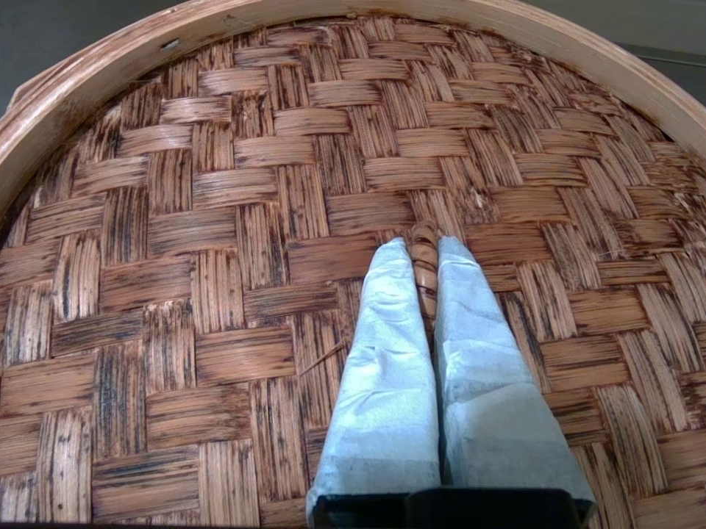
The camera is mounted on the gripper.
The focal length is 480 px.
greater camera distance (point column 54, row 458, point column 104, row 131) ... Point column 104, row 131
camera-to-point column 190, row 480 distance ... 4.5 inches
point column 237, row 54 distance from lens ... 6.8 inches
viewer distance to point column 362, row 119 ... 6.3 inches
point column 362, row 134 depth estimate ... 6.2 inches
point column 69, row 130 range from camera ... 6.2 inches
